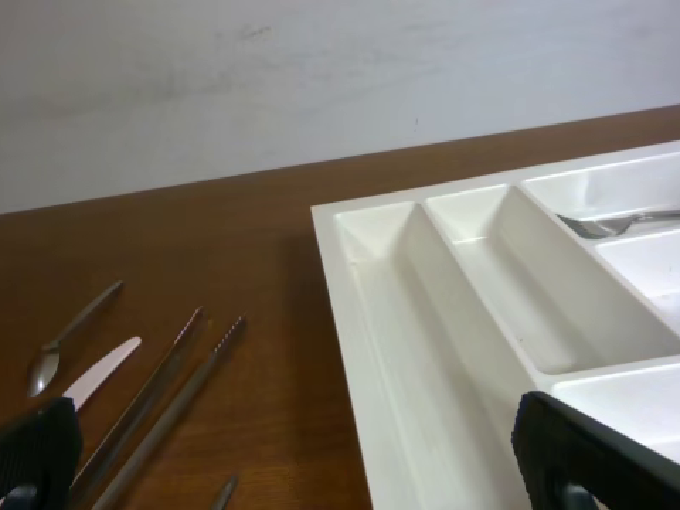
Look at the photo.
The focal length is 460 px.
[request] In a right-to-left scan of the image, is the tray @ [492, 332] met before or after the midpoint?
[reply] Before.
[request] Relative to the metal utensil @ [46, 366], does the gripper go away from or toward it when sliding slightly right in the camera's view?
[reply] Away from.
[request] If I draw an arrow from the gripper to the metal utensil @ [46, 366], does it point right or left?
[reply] Left.
